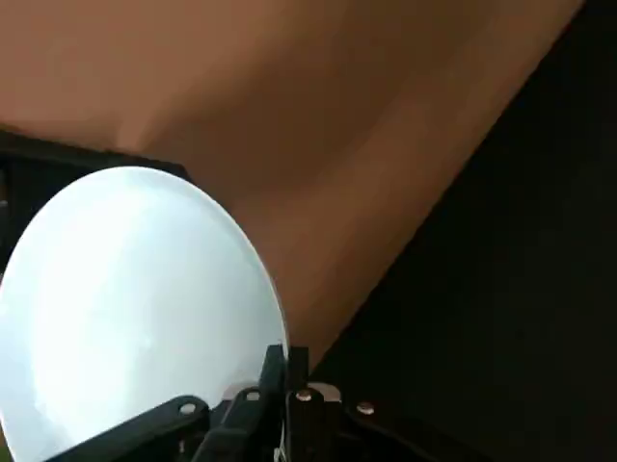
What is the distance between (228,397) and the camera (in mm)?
166

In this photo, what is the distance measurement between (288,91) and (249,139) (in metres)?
0.06

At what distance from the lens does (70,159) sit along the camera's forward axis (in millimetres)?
252

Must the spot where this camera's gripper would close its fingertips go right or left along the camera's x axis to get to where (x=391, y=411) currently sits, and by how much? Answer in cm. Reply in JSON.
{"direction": "right", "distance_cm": 3.1}

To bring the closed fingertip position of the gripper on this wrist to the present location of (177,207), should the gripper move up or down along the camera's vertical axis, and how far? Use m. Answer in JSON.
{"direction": "up", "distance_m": 0.065}

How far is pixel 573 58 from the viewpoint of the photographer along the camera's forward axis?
1.539 ft

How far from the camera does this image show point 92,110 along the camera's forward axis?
26.5 cm

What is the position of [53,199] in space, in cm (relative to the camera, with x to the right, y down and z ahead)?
(-10.8, -1.4, 15.7)

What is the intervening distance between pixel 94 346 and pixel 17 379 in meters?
0.04

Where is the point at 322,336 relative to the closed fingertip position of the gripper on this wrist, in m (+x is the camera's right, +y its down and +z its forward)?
(0.033, 0.143, 0.554)

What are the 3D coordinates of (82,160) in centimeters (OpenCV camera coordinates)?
(-15.9, -5.1, 25.8)

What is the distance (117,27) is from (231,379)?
23.4cm

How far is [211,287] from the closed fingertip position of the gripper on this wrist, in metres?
0.04

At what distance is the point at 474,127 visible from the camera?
1.749 ft

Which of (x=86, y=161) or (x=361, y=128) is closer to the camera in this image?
(x=86, y=161)

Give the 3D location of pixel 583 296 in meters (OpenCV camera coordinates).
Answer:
(0.319, 0.075, 0.431)

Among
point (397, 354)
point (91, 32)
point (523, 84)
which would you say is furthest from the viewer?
point (397, 354)

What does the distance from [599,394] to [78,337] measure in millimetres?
513

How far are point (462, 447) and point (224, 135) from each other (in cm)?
30.4

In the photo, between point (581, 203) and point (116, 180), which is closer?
point (116, 180)

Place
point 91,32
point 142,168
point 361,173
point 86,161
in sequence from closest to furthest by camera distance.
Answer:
point 142,168
point 91,32
point 86,161
point 361,173

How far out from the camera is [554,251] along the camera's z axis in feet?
1.50

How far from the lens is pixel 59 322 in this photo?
6.71 inches

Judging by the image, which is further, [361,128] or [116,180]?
[361,128]

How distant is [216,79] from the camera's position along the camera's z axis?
0.979 feet

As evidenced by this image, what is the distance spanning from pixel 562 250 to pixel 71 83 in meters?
0.52

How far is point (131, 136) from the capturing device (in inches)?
11.47
